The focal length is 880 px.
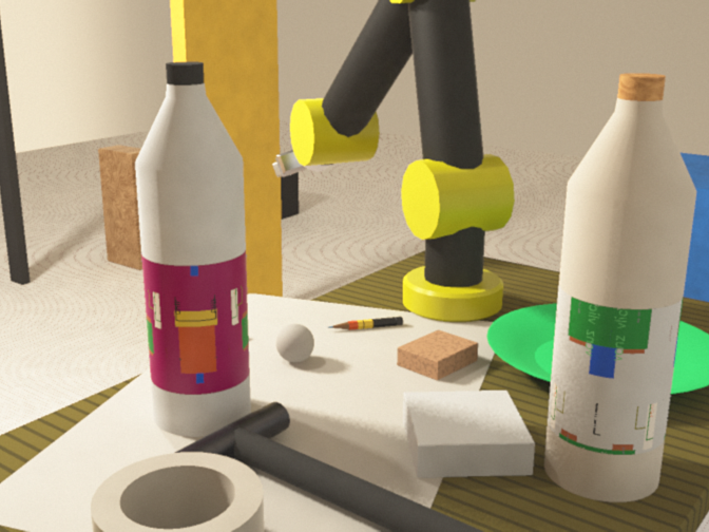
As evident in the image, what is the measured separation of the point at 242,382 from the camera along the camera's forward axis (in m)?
0.76

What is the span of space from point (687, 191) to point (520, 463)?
0.804 ft

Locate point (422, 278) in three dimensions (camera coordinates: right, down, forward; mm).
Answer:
(81, 15, 1053)

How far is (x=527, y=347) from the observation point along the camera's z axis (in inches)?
36.48

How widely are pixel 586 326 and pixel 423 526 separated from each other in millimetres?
183

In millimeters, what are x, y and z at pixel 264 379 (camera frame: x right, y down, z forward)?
(-89, 112, 862)

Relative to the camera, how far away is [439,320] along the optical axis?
39.90 inches

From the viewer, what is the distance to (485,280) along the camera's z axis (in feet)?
3.44

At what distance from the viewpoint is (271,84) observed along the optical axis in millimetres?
2592

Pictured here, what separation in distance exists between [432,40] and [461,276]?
268mm

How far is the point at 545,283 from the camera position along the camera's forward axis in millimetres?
1147

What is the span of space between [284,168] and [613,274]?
0.81 meters

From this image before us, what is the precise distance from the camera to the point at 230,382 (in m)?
0.75

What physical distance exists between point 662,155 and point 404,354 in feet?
1.19

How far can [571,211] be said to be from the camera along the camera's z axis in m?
0.63

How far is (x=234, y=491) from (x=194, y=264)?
0.646 ft

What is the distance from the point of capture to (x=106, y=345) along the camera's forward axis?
8.363ft

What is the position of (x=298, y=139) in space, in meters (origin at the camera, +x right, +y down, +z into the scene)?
(-0.079, -0.177, 1.228)
